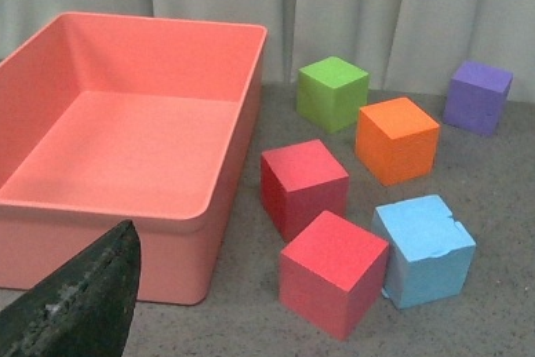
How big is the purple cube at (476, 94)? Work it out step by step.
Real size: about 7.9 cm
Edges: (466, 128), (486, 65)
Size in pixels = sqrt((486 - 466)^2 + (128 - 65)^2) = 66 px
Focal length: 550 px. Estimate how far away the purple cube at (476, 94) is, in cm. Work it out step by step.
Distance = focal length * real size / size in pixels = 550 * 7.9 / 66 = 65.8 cm
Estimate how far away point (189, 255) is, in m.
0.383
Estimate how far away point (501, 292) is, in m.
0.453
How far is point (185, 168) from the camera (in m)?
0.564
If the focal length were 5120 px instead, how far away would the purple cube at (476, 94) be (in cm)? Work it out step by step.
Distance = focal length * real size / size in pixels = 5120 * 7.9 / 66 = 612.8 cm
